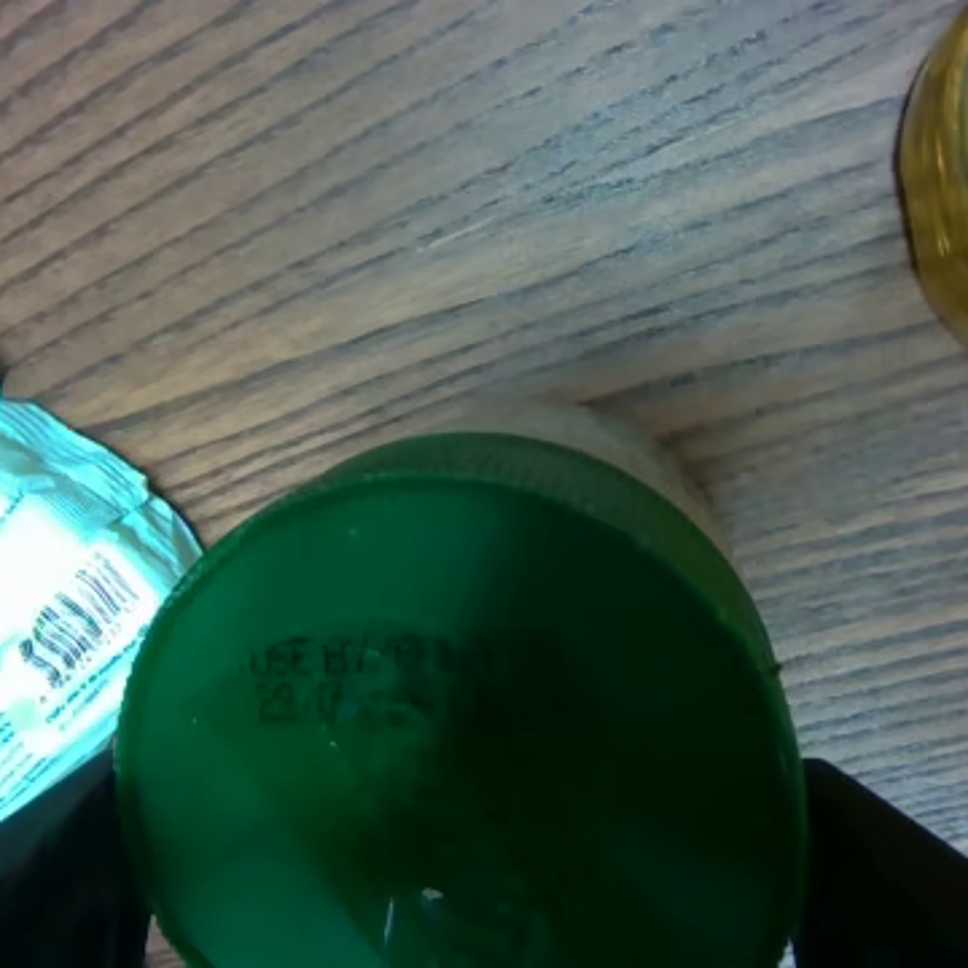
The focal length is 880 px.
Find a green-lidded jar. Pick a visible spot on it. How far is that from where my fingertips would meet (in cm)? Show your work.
Where the fingertips would meet: pixel (488, 800), depth: about 9.5 cm
Green-lidded jar: pixel (458, 770), depth: about 7.7 cm
Ahead = object depth - fingertip depth = 7.7 - 9.5 = -1.8 cm
Right of the fingertips: about -0.3 cm
Down from the fingertips: about -0.9 cm
Straight-line distance = sqrt(ahead^2 + right^2 + down^2) = sqrt((-1.8)^2 + (-0.3)^2 + (-0.9)^2) = 2.0 cm
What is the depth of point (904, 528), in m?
0.150
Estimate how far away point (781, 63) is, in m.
0.142
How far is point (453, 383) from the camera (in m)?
0.159
